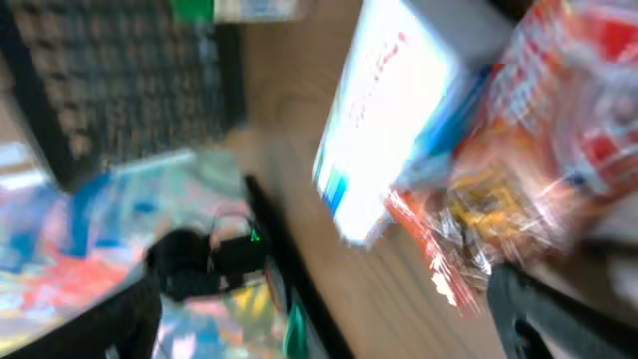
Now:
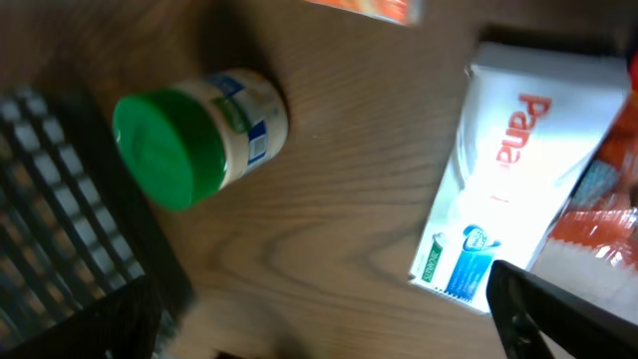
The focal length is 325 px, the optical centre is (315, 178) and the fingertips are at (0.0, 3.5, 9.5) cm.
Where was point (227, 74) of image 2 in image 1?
out of view
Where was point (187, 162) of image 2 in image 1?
out of view
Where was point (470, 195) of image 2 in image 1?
[340, 119]
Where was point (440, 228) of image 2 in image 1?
[326, 139]
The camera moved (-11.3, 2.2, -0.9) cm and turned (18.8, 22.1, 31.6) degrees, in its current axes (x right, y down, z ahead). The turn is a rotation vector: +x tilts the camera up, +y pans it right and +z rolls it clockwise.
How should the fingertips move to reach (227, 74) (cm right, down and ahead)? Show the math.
In image 1: out of view, so can't triangulate
Depth by eye ≈ 19.8 cm
Right of the camera = (x - centre x) × depth / focal length = (227 - 315) × 19.8 / 325 = -5.4 cm
Down from the camera = (y - centre y) × depth / focal length = (74 - 178) × 19.8 / 325 = -6.3 cm
From the fingertips = (right, down, depth) - fingertips = (-5.4, -6.3, 19.8) - (0.0, 3.5, 9.5) = (-5.4, -9.8, 10.3) cm
Between the fingers? no
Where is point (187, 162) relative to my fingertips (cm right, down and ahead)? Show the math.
In image 1: out of view, so can't triangulate
Depth by eye ≈ 15.8 cm
Right of the camera = (x - centre x) × depth / focal length = (187 - 315) × 15.8 / 325 = -6.2 cm
Down from the camera = (y - centre y) × depth / focal length = (162 - 178) × 15.8 / 325 = -0.8 cm
From the fingertips = (right, down, depth) - fingertips = (-6.2, -0.8, 15.8) - (0.0, 3.5, 9.5) = (-6.2, -4.3, 6.3) cm
Between the fingers? no
